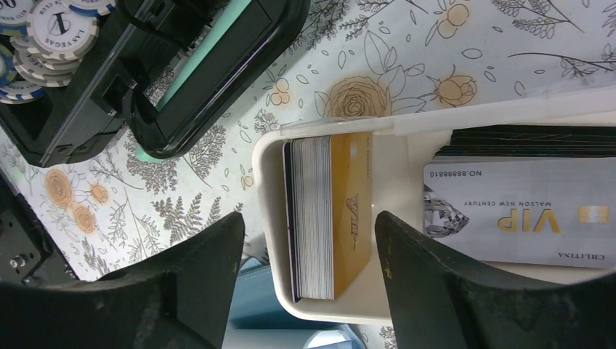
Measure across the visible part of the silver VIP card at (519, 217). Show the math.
True size ≈ 5.4 cm
Edge pixels: (519, 159), (519, 262)
Size in the image = 262 - 159 = 103 px
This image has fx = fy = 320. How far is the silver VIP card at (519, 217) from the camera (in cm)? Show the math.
Distance from the camera = focal length · true size / size in the image = 320 · 5.4 / 103 = 16.8 cm
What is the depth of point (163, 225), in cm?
26.8
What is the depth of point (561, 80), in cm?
15.4
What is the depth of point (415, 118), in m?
0.122
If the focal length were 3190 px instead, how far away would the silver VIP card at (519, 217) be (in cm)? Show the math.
Distance from the camera = focal length · true size / size in the image = 3190 · 5.4 / 103 = 167.2 cm
